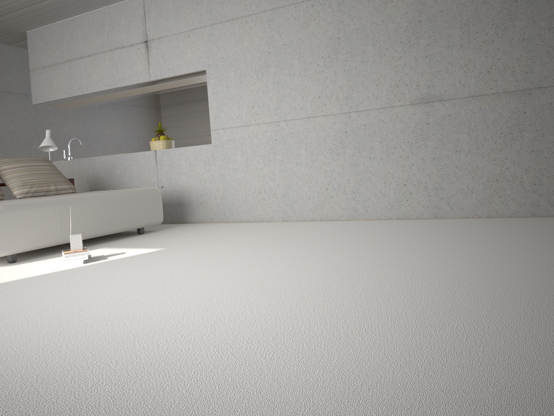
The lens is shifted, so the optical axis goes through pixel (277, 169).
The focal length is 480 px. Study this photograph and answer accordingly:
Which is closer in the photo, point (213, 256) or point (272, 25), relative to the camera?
point (213, 256)

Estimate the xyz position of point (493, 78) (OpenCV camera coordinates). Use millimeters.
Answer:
(2064, -867, 4567)

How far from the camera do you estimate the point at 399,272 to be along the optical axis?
2.70 metres

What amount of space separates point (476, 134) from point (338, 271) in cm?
257

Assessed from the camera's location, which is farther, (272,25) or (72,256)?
(272,25)

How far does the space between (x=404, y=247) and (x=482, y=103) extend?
1992 millimetres

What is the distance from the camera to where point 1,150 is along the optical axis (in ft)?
26.7

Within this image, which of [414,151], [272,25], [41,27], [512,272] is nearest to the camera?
[512,272]

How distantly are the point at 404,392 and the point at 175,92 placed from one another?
10.9 m

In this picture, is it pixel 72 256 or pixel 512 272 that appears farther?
pixel 72 256

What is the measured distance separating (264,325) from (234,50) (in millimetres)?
4484

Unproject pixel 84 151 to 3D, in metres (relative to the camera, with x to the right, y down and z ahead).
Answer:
(-3.88, -0.36, 9.66)

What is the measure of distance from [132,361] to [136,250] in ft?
8.93

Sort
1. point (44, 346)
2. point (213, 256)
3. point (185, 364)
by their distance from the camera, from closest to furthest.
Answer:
point (185, 364) < point (44, 346) < point (213, 256)

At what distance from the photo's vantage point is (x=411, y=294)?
2248mm

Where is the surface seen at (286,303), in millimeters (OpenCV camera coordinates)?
(45, 634, 2267)

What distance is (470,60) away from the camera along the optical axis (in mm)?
4653

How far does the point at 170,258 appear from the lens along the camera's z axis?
3.77 metres

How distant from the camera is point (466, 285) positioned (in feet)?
7.68

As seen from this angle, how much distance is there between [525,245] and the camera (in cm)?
320

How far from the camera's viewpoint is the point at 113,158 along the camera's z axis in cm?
693

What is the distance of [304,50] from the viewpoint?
547cm

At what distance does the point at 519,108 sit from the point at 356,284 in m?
2.93
